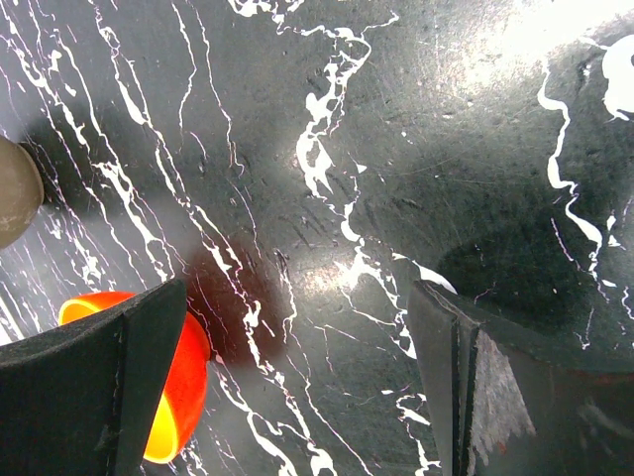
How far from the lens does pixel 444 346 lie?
103mm

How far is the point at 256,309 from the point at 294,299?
0.032 metres

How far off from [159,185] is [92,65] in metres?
0.080

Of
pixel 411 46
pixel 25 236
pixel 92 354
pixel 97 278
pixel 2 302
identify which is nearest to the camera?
pixel 92 354

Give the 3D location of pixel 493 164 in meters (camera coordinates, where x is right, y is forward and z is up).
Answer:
(0.058, 0.127, 0.025)

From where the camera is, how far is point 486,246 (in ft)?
0.452

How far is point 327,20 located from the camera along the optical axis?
0.141 m

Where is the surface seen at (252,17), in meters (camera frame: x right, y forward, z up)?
(-0.027, 0.157, 0.091)

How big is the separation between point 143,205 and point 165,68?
0.296 ft

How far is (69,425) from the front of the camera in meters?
0.084

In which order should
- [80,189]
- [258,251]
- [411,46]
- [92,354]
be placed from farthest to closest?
[80,189] → [258,251] → [411,46] → [92,354]

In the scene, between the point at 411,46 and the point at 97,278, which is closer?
the point at 411,46

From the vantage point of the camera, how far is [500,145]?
124 mm

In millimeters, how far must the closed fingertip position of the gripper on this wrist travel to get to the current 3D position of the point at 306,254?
38

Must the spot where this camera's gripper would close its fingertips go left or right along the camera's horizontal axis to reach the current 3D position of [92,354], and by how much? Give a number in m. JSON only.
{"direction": "left", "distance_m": 0.046}

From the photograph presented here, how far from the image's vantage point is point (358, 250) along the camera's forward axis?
169mm

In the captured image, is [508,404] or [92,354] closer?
[508,404]

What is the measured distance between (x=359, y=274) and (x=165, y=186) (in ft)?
0.424

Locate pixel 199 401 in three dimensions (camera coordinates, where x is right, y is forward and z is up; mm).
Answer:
(-70, 229, -94)

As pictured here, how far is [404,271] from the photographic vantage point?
6.29 inches

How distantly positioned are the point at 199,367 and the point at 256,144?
0.139 meters

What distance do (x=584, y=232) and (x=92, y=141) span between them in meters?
0.276

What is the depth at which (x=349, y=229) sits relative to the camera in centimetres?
16.8

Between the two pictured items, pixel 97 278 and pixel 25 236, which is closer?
pixel 97 278

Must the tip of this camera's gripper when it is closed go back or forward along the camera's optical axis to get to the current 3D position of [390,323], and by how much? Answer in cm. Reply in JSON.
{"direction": "forward", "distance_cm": 2.4}

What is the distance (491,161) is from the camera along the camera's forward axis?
0.127 m

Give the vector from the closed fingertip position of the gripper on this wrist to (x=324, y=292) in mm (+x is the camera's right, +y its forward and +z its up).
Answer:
(11, 39, -7)
